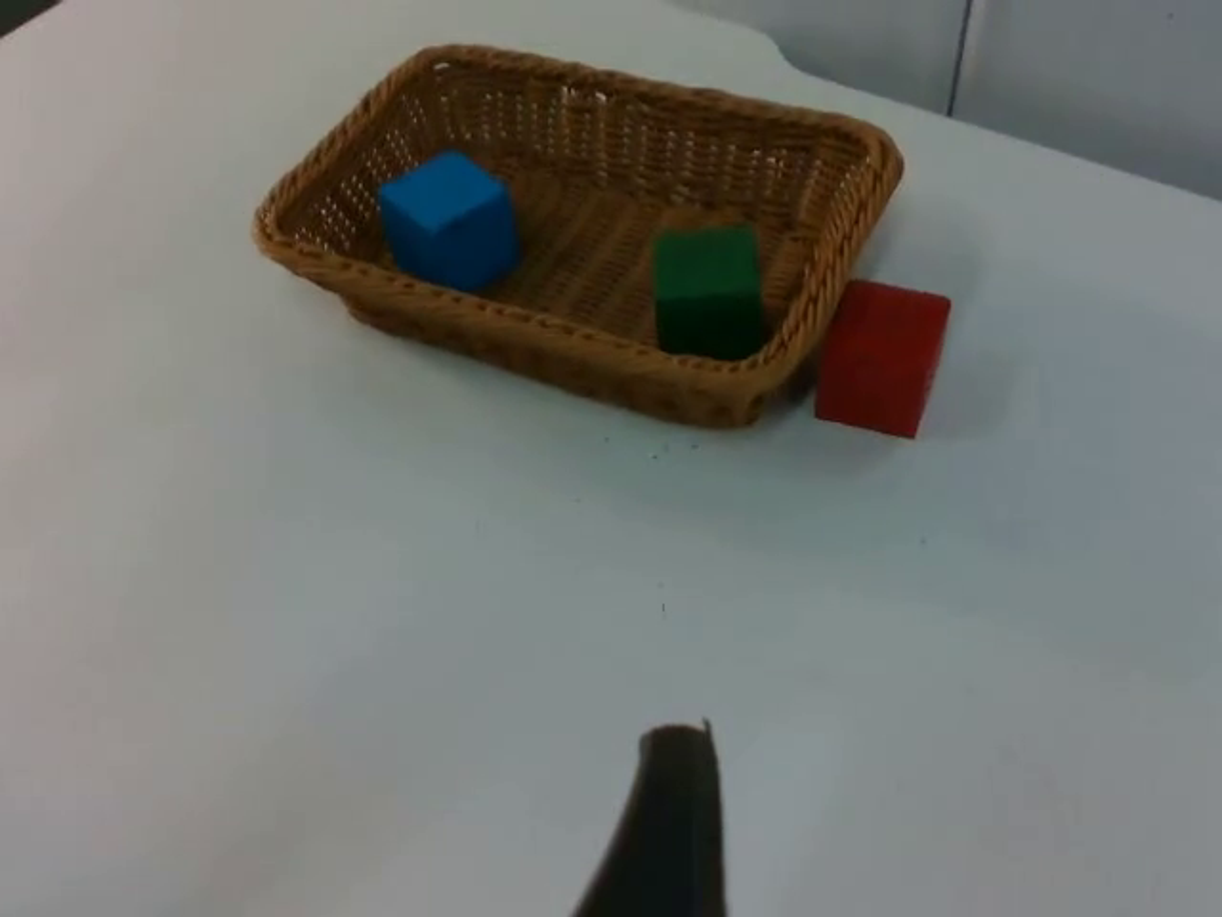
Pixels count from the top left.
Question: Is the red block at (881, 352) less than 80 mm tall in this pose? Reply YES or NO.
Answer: YES

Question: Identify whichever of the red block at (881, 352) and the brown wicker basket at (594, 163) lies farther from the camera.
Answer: the brown wicker basket

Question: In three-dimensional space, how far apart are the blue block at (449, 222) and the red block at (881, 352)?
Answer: 221 mm

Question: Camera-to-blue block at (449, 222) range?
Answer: 579 mm

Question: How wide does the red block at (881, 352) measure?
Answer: 49 mm

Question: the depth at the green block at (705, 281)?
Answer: 533 mm

